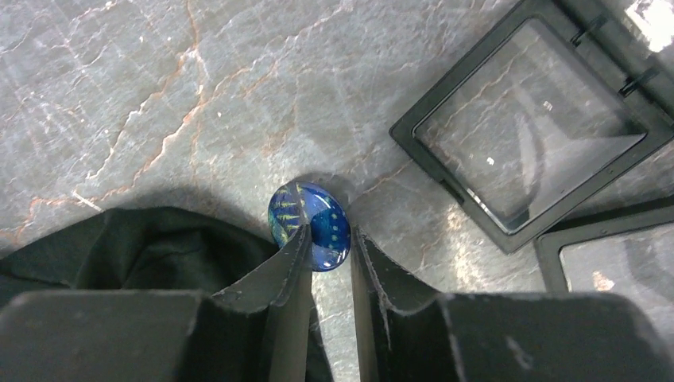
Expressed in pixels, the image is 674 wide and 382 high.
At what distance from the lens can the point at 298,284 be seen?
3.30 inches

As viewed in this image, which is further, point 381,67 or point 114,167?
point 114,167

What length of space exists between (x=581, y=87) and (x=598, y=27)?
0.066ft

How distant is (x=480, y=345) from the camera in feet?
0.103

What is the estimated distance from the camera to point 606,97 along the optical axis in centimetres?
12.2

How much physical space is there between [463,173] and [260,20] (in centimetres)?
10.7

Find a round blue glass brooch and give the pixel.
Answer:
(332, 227)

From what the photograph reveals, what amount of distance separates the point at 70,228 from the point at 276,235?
0.399 ft

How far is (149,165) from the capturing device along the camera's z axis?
175mm

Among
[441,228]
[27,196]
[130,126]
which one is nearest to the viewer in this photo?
[441,228]

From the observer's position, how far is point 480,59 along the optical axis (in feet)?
0.409

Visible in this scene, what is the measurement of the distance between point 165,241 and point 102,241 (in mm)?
26

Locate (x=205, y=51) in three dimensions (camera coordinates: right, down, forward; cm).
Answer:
(-5.9, -6.3, 15.4)

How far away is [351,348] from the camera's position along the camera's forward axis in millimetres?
53

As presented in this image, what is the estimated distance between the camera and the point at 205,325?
33 millimetres

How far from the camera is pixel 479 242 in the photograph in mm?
147

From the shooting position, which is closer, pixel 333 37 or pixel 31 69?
pixel 333 37

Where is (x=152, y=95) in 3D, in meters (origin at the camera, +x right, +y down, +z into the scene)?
(-0.089, -0.047, 0.166)
